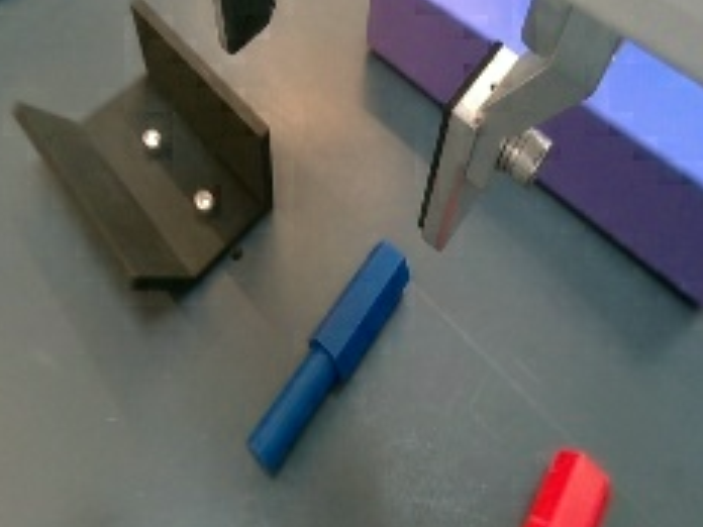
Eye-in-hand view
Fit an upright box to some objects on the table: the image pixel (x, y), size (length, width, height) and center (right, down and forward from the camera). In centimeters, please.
- blue plastic peg: [346, 331]; [9.8, 2.0, 2.0]; [-0.8, 2.7, 22.6] cm
- black metal bracket: [174, 168]; [11.7, 8.4, 4.8]; [-11.3, -5.2, 24.7] cm

